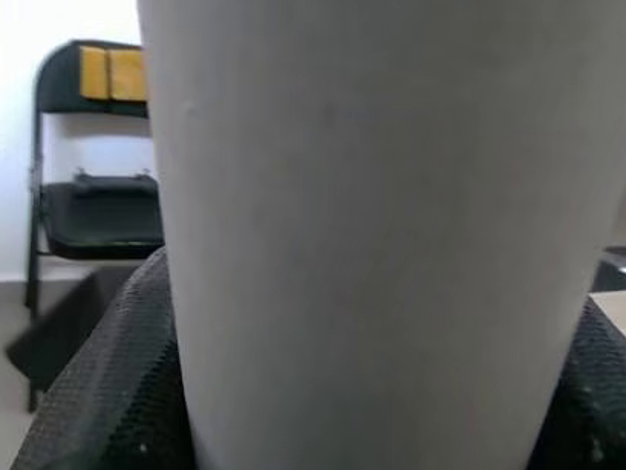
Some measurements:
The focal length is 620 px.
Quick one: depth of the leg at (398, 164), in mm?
49 millimeters

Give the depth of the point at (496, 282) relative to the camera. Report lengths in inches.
2.2 inches

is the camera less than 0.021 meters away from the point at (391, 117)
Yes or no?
no

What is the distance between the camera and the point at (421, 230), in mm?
52 millimeters

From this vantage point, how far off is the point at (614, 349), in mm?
68 millimeters

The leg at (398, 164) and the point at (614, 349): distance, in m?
0.035 meters

